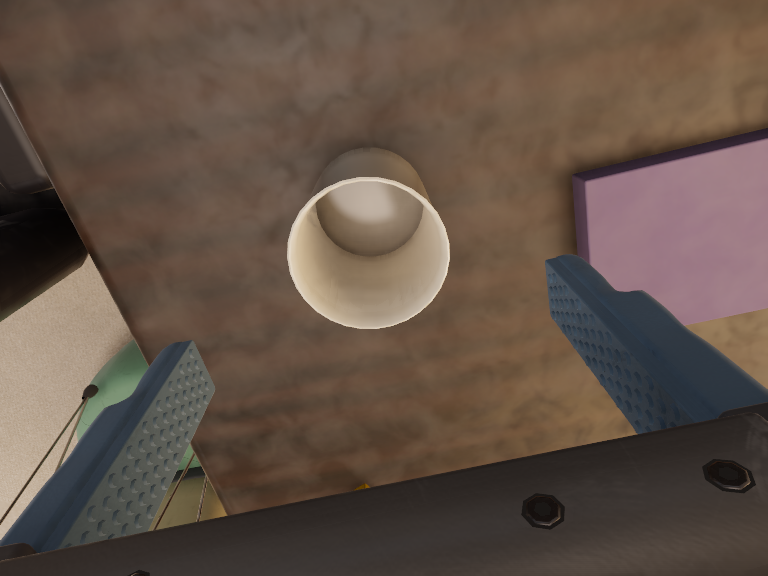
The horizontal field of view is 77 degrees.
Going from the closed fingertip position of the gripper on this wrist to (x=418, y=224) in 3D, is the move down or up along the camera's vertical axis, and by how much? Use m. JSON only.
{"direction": "up", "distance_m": 0.069}

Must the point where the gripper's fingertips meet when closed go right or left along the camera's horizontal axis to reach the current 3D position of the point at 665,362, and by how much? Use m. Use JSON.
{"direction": "right", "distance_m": 0.057}

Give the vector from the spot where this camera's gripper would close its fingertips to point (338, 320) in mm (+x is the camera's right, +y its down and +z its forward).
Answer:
(-27, 10, 174)

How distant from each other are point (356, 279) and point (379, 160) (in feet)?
0.318

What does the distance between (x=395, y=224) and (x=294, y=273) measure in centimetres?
14.5

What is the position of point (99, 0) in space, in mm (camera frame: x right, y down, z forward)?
(-211, -214, 357)

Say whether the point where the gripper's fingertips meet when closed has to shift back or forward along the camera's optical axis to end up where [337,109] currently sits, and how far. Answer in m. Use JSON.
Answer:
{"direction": "forward", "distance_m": 0.240}

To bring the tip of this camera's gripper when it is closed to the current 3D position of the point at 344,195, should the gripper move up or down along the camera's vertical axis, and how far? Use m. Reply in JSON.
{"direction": "up", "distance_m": 0.093}

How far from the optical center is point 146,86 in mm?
382

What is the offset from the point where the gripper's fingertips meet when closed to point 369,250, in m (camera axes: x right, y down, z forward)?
(-0.009, -0.047, 0.288)

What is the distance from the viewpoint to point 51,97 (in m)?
0.384

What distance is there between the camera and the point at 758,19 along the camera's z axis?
37.2cm

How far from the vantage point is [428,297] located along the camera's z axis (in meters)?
0.322

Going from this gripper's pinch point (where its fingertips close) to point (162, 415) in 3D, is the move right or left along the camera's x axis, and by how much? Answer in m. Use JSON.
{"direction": "left", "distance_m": 0.054}

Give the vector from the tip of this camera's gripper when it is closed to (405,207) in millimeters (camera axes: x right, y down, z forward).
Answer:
(23, -83, 272)

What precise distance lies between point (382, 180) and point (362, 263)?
0.147 m

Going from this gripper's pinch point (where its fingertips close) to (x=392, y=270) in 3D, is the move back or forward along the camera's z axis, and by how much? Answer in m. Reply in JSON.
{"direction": "forward", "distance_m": 0.250}

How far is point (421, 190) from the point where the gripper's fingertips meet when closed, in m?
0.200

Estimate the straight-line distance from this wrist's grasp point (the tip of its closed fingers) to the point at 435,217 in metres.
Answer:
0.160

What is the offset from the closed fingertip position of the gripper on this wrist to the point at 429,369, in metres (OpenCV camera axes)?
(0.051, 0.072, 0.348)
